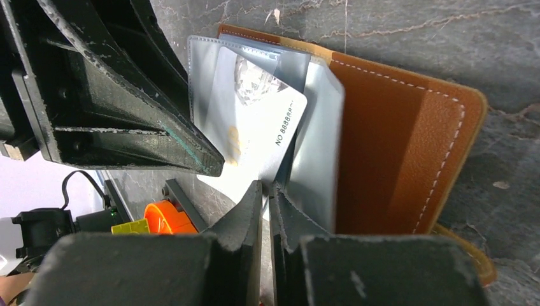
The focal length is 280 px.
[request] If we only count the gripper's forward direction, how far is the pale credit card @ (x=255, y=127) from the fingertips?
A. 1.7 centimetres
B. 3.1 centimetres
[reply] A.
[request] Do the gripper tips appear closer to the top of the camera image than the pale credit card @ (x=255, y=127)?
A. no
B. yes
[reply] A.
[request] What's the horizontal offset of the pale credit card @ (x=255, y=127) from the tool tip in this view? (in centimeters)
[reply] Left: 0.5 centimetres
